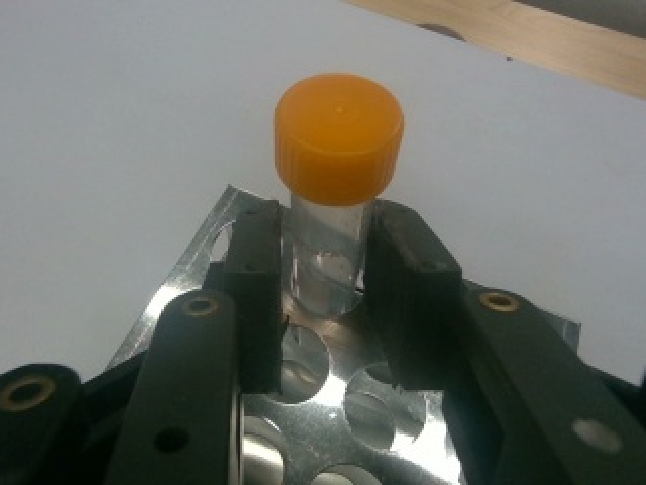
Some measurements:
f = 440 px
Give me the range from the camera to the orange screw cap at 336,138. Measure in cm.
Approximately 6.0 centimetres.
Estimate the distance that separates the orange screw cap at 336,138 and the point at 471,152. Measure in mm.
203 millimetres or so.
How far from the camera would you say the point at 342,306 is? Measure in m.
About 0.095 metres.
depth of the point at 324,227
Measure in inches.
Approximately 3.1 inches.
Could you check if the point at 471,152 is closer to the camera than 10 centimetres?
Nope.
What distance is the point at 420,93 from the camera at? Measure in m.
It's about 0.264 metres away.
